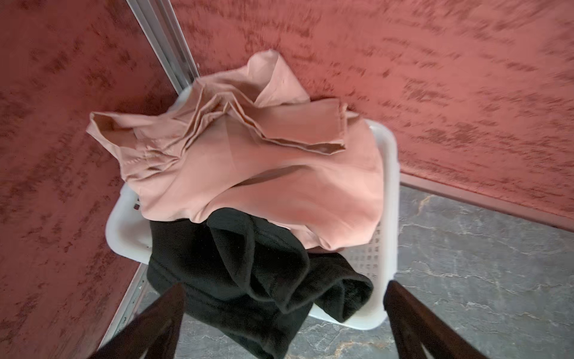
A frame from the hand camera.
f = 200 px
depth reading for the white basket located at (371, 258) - 25.9cm
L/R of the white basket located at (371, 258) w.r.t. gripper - right
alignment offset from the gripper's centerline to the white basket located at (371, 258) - right: 11.4cm and down: 11.5cm
